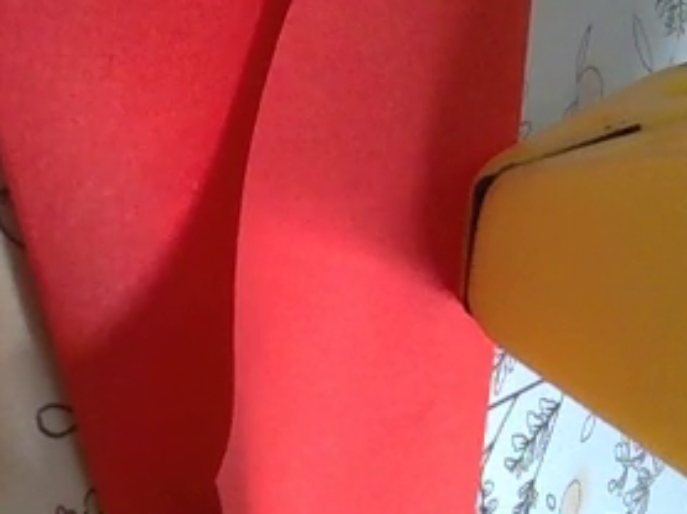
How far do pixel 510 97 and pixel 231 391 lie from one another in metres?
0.050

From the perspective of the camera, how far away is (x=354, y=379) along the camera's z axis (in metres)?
0.101

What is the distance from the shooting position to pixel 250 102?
0.084m

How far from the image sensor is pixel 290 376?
0.308 ft

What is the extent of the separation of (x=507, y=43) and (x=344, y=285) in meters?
0.035

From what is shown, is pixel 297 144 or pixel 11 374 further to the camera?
pixel 297 144

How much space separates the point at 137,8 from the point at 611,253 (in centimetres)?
4.2

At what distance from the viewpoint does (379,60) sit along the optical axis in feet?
0.315

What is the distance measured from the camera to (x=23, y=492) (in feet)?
0.231

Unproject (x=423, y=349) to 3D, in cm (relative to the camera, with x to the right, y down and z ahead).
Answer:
(0.9, 1.0, 10.9)

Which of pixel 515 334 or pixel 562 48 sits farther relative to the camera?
pixel 562 48

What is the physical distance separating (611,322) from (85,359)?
43mm

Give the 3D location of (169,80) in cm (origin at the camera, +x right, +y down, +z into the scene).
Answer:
(-1.4, -1.4, 7.5)

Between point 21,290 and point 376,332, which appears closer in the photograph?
point 21,290

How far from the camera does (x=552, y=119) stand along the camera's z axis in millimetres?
140

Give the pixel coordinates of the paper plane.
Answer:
[156,102]

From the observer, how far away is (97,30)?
0.069 meters

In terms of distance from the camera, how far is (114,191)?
0.238 feet
